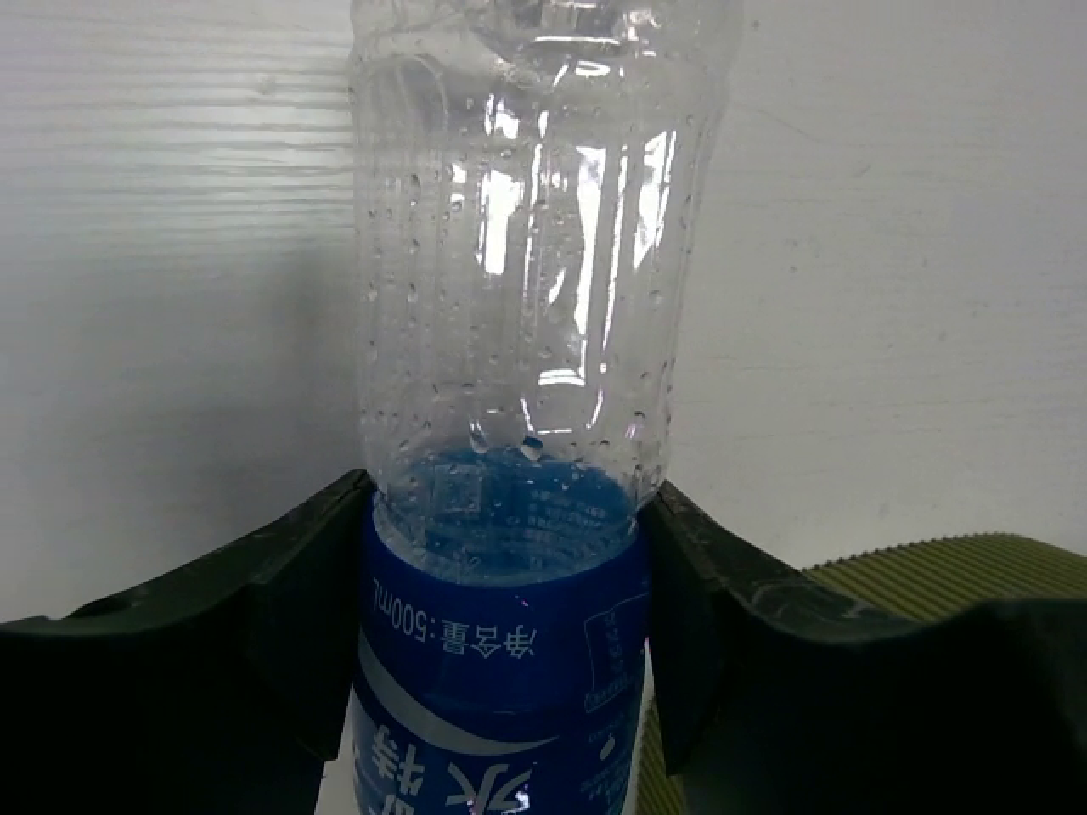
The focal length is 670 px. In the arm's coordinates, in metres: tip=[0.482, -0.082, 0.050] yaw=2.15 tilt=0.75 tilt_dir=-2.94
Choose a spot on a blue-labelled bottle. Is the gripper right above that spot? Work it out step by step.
Blue-labelled bottle: pixel (473, 640)
Going straight down, the gripper lands at: (506, 488)
Gap right in the image ≈ -0.020 m
Gap up in the image ≈ -0.006 m
Image right, in the arm's axes = (cos(yaw), sin(yaw)) = (cos(2.15), sin(2.15)) = (-0.547, 0.837)
Image up, in the arm's axes = (-sin(yaw), cos(yaw)) = (-0.837, -0.547)
Move = gap right · image right + gap up · image up = -0.020 · (-0.547, 0.837) + (-0.006) · (-0.837, -0.547) = (0.016, -0.013) m
New position = tip + move = (0.482, -0.082) + (0.016, -0.013) = (0.498, -0.095) m
Distance to move = √(0.016² + (-0.013)²) = 0.021 m
Lined up (within 0.02 m)? 0.021 ≥ 0.02, so no
